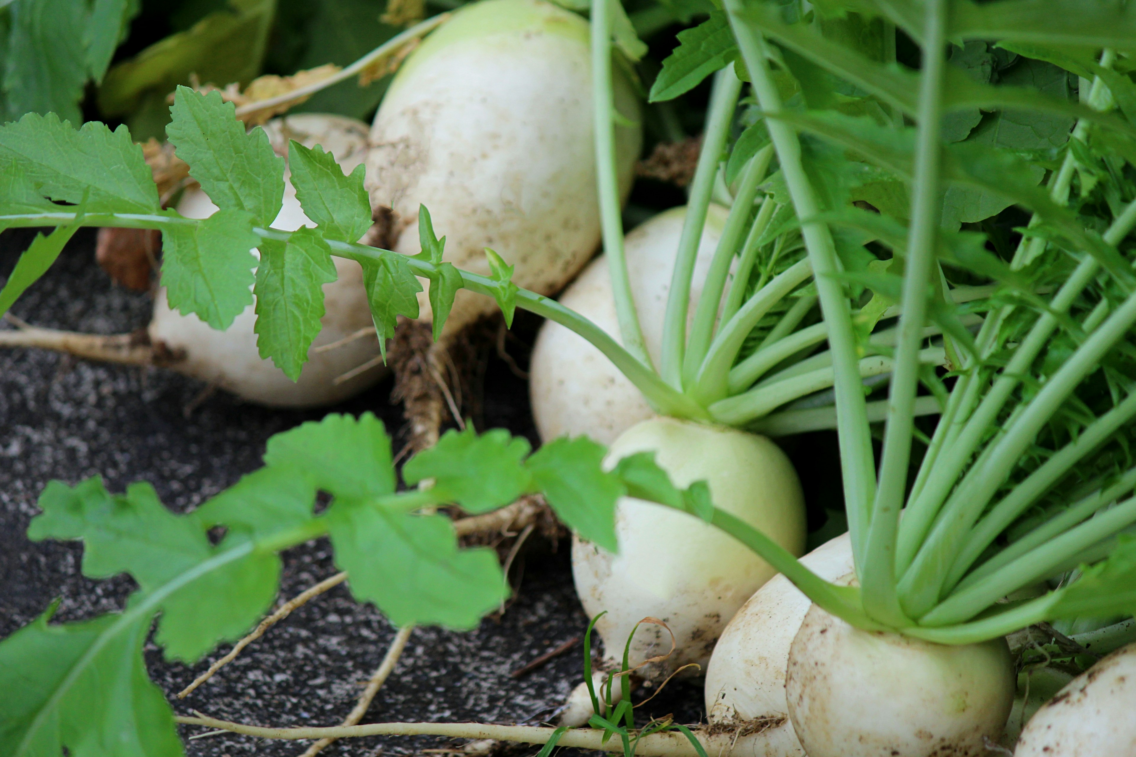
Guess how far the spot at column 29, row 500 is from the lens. It's roughly 0.463 metres from the lens.
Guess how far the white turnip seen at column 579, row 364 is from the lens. It's roughly 0.449 metres from the lens.
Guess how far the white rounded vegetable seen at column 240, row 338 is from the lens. It's roughly 0.489 metres from the lens.
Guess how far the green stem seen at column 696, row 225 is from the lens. It's roughly 0.406 metres from the lens.
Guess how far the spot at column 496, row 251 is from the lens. It's roughly 0.461 metres from the lens.
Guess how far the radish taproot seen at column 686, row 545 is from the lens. It's roughly 0.384 metres from the lens.
